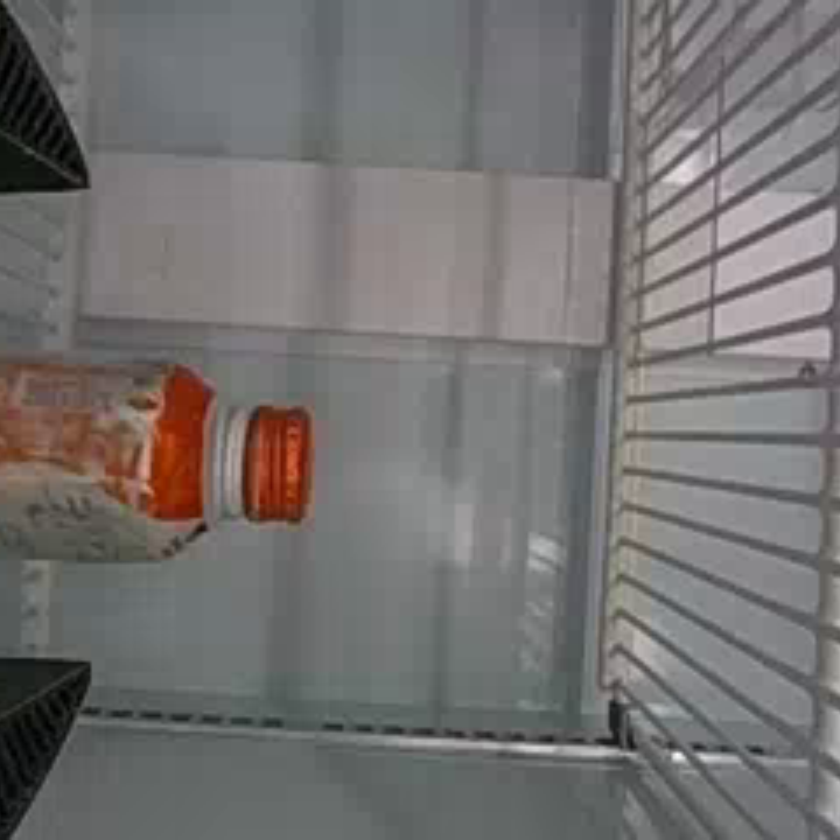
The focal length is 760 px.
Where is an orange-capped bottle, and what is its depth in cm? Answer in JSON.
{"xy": [40, 460], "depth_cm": 21.7}
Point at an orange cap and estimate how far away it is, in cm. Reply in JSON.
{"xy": [278, 453], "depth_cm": 23.3}
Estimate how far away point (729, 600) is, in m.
0.395
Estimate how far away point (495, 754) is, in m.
0.340
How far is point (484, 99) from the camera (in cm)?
39.5
